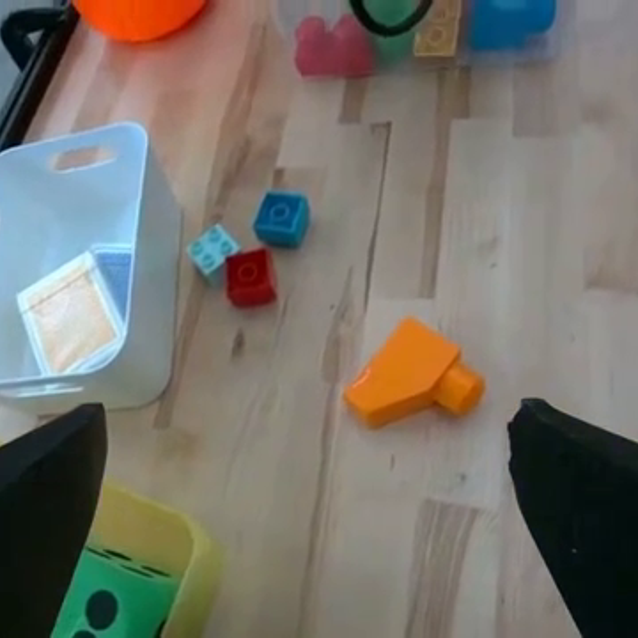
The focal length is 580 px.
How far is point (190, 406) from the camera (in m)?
0.391
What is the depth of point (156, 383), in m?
0.389
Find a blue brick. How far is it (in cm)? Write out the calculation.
Position in the image: (282, 222)
Edges: (278, 244), (286, 191)
Size in the image = √((286 - 278)² + (244 - 191)²) = 54 px
Actual size ≈ 4.1 cm
Distance from the camera = focal length · actual size / size in the image = 580 · 4.1 / 54 = 44.0 cm
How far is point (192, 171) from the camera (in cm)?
48.7
